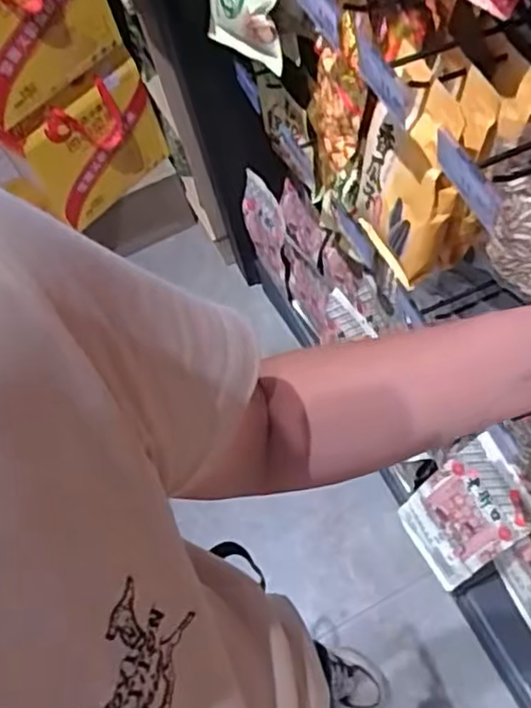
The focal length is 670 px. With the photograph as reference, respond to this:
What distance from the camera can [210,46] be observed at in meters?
1.202

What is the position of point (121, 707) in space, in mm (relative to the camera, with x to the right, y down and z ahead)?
(-50, 124, 233)

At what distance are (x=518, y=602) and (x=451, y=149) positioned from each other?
922 mm

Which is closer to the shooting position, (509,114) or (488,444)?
(509,114)

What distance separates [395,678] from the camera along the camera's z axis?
1.298 meters

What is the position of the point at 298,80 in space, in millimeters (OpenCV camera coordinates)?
(60, -449, 1143)

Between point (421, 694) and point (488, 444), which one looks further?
point (421, 694)

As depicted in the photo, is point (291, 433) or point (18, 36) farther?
point (18, 36)

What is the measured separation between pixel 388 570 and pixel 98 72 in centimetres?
120.7

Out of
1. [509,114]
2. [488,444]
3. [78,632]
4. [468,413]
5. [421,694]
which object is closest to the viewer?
[78,632]

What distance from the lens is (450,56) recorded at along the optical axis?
73.4 centimetres

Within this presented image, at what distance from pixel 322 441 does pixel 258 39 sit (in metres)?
0.869

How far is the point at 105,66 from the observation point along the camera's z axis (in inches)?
58.47

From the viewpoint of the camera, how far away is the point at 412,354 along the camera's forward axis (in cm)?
35.7

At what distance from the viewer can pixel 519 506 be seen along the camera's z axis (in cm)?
107.7

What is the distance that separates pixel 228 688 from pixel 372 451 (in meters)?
0.142

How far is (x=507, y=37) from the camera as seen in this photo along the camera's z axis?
72.1cm

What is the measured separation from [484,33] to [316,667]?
25.58 inches

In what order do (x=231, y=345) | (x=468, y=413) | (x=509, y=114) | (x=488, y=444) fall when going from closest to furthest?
(x=231, y=345) < (x=468, y=413) < (x=509, y=114) < (x=488, y=444)

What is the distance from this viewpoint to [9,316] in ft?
0.592

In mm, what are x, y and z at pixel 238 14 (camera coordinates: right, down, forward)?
(-34, -507, 1058)

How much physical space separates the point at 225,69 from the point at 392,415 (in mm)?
1028

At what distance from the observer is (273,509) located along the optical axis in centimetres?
145.0
